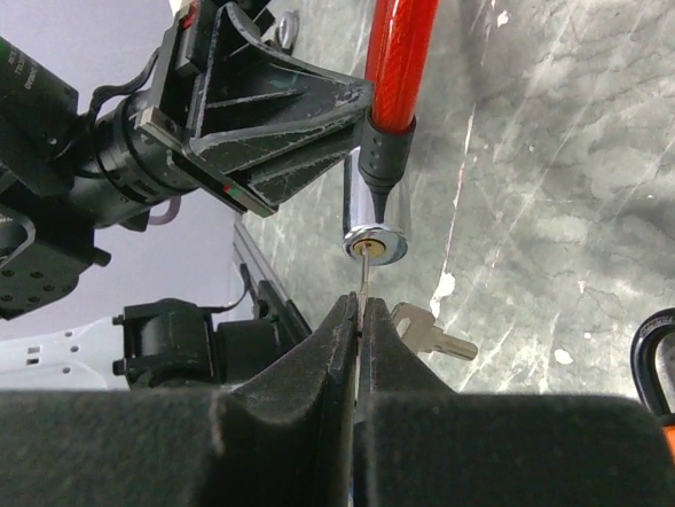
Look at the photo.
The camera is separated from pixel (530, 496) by 0.03 metres.
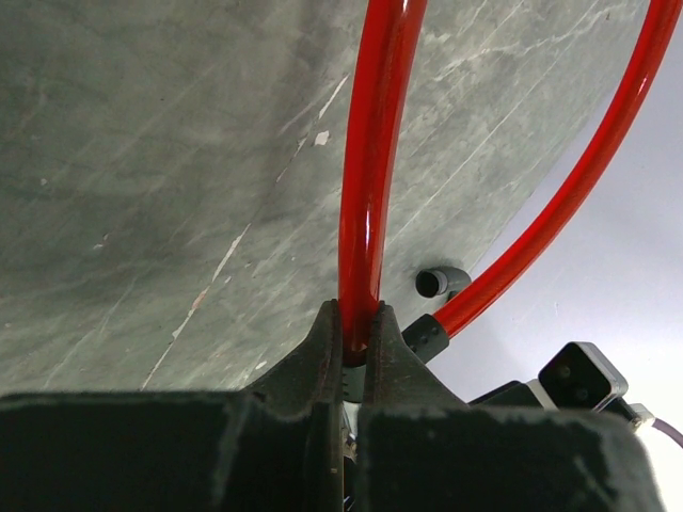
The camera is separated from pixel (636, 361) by 0.65 metres.
